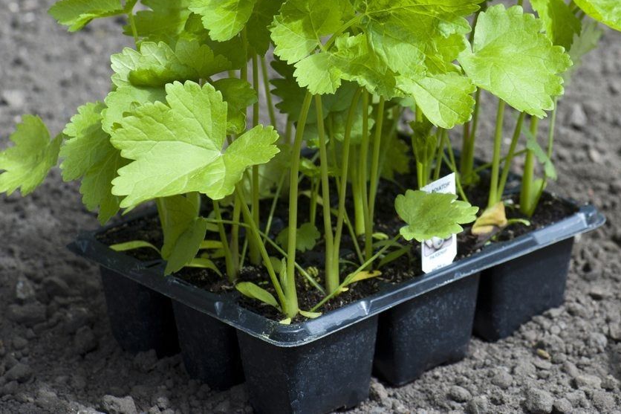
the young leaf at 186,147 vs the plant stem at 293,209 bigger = The plant stem
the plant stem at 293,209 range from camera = 68 centimetres
